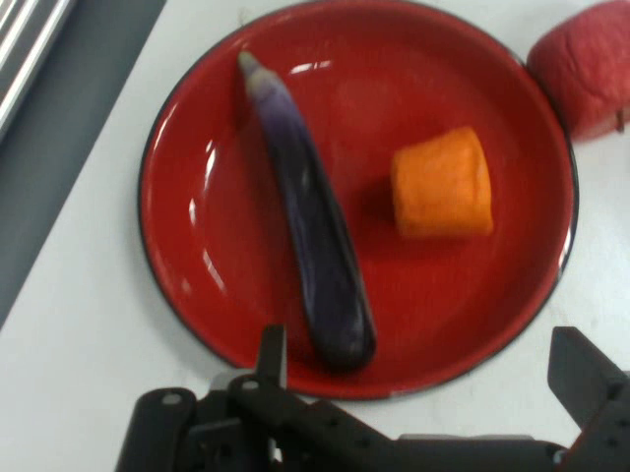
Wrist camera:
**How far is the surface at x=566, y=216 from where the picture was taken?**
About 13 inches.

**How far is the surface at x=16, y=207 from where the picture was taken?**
About 21 inches.

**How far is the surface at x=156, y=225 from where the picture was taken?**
About 13 inches.

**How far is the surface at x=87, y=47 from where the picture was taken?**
About 19 inches.

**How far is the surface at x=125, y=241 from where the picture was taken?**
About 15 inches.

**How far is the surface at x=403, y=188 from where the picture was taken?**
About 12 inches.

